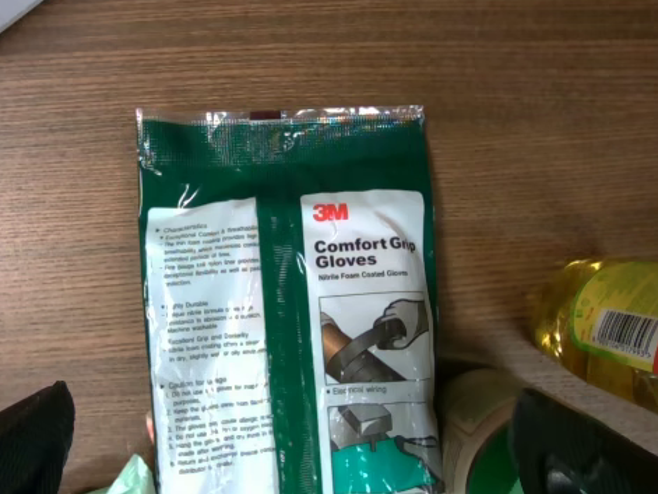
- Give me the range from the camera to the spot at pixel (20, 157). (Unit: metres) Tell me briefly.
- The range from the camera to the spot at pixel (20, 157) is 0.210 metres.
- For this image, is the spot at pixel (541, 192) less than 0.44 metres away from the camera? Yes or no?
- Yes
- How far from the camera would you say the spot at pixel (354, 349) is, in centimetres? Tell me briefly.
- Measured from the camera, the spot at pixel (354, 349) is 20.0 centimetres away.
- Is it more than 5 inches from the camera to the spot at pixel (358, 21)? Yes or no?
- Yes
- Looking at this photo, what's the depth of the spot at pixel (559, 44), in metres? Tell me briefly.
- Relative to the camera, the spot at pixel (559, 44) sits at a depth of 0.246 metres.
